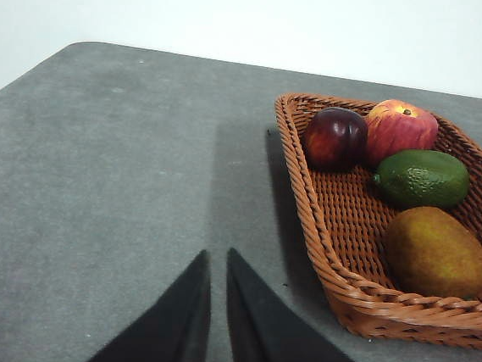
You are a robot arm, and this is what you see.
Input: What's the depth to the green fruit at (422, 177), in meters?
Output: 0.329 meters.
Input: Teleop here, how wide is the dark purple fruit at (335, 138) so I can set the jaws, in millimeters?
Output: 59 millimeters.
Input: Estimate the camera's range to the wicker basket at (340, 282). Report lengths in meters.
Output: 0.200 meters.
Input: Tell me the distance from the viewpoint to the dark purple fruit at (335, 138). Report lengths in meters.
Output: 0.363 meters.
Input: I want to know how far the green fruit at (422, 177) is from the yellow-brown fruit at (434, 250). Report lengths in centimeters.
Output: 9.9 centimeters.
